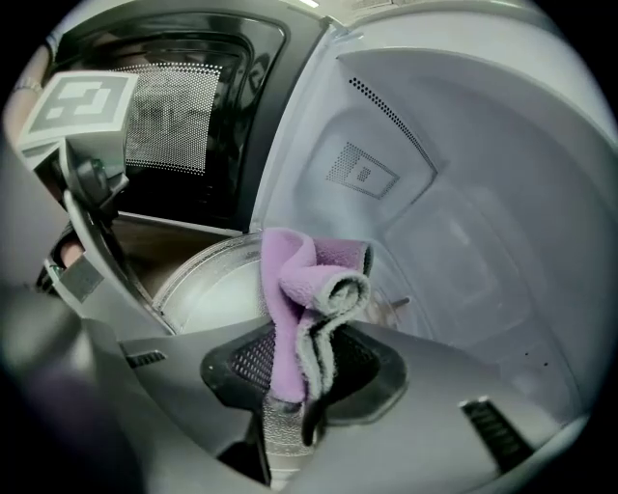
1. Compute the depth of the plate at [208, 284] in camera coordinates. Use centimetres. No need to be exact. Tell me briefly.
Somewhere near 11 cm.
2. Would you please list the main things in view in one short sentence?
I can see a folded purple and grey cloth, a gripper, a square black-and-white marker, and the inside of a microwave with its open door and round turntable.
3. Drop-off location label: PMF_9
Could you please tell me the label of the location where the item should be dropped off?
The drop-off location label is PMF_9.
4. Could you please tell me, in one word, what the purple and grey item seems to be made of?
Fabric
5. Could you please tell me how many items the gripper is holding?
The gripper is holding one item.
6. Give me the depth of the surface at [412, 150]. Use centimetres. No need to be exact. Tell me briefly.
Around 15 cm.
